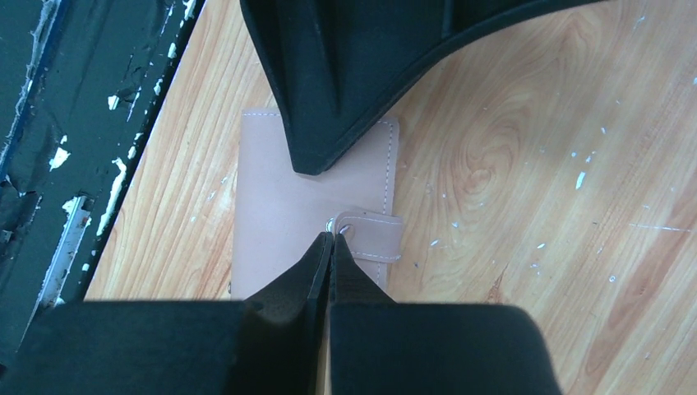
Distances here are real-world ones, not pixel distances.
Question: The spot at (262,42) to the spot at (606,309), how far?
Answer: Roughly 207 millimetres.

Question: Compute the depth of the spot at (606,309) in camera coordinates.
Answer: Roughly 182 millimetres.

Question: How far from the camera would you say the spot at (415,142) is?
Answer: Roughly 180 millimetres.

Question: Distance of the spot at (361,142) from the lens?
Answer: Roughly 163 millimetres.

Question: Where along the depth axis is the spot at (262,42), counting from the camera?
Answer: Roughly 116 millimetres.

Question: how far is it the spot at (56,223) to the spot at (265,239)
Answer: Roughly 124 millimetres.

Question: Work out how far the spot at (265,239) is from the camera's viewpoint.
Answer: Roughly 176 millimetres.

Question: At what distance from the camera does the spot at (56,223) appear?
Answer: Roughly 196 millimetres.

